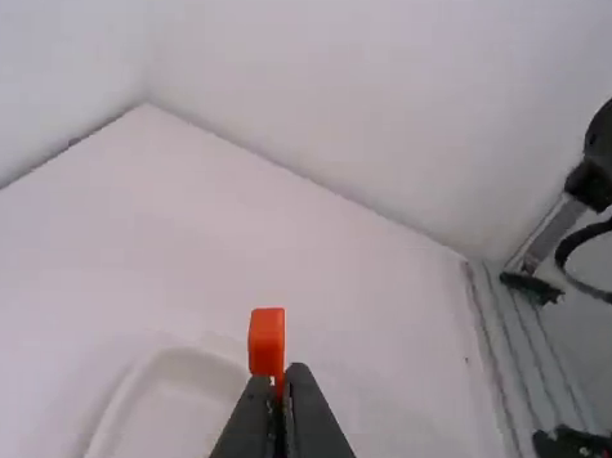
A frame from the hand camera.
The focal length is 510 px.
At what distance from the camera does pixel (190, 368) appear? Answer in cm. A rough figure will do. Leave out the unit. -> 46
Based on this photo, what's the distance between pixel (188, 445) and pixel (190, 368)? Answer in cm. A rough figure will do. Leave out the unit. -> 7
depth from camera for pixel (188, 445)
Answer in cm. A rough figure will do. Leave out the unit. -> 43
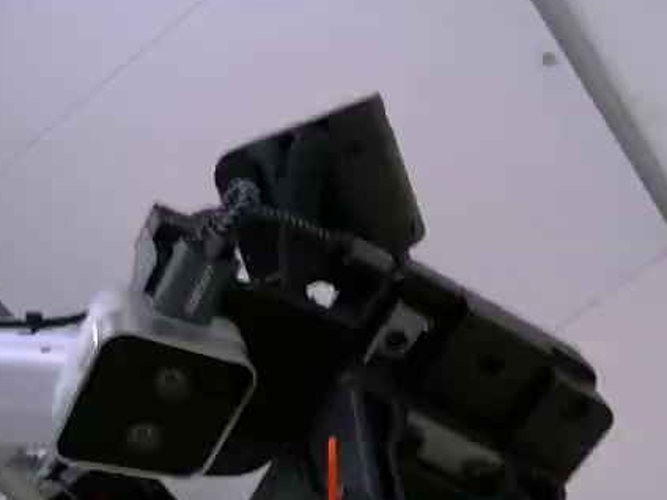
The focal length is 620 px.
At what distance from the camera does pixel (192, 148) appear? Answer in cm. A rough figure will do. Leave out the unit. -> 77
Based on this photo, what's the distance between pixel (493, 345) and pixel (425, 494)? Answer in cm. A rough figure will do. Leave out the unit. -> 4
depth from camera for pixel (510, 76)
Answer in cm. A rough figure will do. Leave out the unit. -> 77
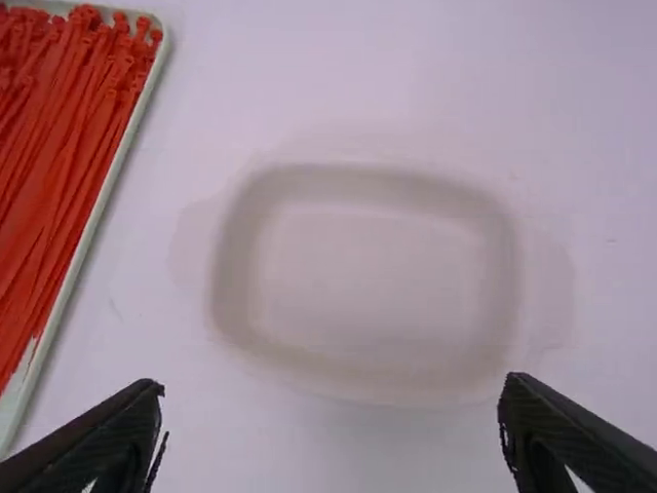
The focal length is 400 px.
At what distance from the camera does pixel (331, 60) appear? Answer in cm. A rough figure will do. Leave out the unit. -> 33
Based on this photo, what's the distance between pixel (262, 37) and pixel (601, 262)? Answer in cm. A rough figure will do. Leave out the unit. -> 31
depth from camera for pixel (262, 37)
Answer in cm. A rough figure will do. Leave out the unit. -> 34
